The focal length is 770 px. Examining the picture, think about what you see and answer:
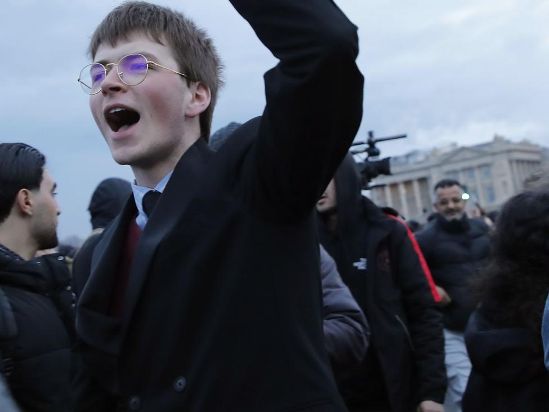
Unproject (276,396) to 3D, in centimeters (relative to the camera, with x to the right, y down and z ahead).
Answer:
(0, 37, 157)

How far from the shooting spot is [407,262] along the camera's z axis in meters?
4.47

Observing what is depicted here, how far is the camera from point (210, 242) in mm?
1627

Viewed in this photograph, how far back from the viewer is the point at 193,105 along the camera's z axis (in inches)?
77.8

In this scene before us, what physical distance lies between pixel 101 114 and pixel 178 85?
8.1 inches

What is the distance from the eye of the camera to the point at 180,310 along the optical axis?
63.3 inches

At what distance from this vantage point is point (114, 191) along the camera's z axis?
17.3 feet

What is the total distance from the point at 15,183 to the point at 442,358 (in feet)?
8.03

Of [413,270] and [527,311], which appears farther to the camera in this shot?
[413,270]

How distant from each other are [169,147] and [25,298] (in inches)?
57.7

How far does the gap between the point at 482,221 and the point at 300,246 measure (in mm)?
8280

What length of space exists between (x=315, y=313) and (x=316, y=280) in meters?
0.08

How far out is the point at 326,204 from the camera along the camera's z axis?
4.68 m

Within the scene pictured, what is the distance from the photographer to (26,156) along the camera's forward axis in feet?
11.0

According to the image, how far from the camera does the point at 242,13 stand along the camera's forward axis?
1437mm

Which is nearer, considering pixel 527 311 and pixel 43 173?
pixel 527 311

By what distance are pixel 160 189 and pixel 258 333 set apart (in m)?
0.49

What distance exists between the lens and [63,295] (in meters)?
3.40

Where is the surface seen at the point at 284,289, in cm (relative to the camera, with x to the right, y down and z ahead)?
(2, 17, 162)

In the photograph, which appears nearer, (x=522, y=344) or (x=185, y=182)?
(x=185, y=182)

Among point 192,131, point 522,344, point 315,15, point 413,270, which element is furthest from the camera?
point 413,270

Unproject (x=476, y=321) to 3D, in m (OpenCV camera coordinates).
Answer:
(0.76, 0.43, 2.95)

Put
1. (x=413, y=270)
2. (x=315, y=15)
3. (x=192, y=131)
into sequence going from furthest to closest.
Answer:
(x=413, y=270), (x=192, y=131), (x=315, y=15)
